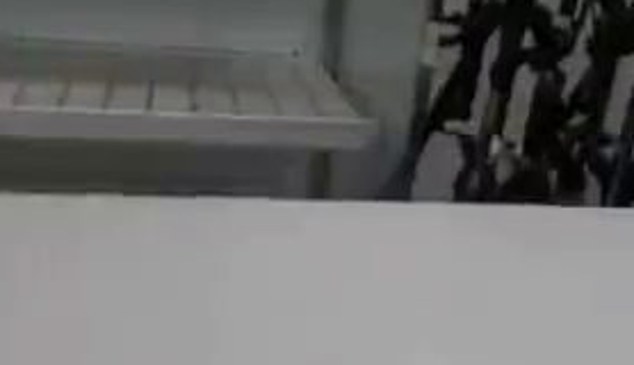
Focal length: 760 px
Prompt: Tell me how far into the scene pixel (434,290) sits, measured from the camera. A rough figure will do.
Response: 48 centimetres

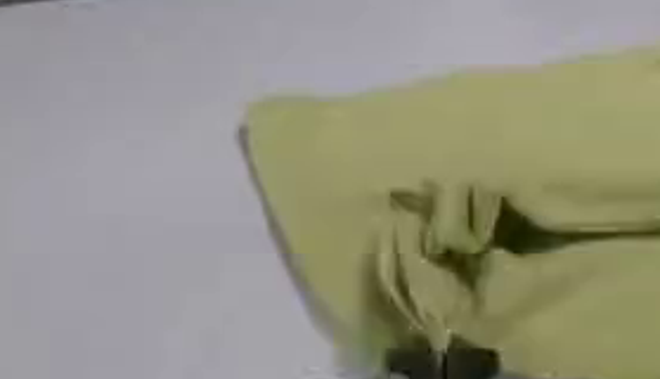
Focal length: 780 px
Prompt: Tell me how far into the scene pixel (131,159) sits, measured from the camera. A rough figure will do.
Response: 39 centimetres

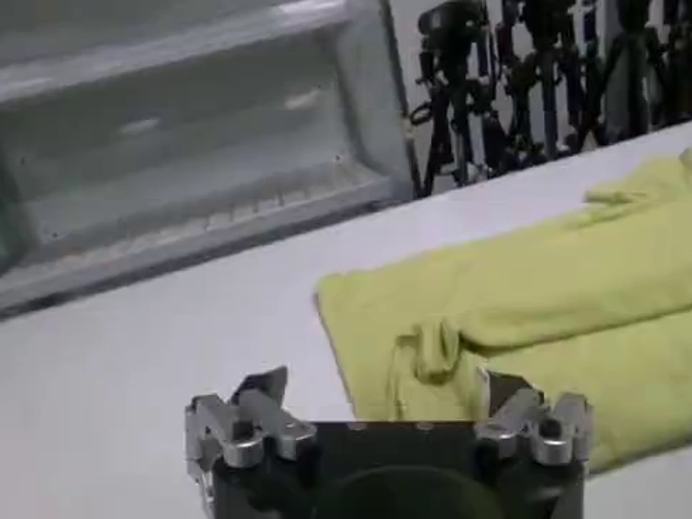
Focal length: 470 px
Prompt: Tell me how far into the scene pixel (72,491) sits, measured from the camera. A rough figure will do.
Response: 25 centimetres

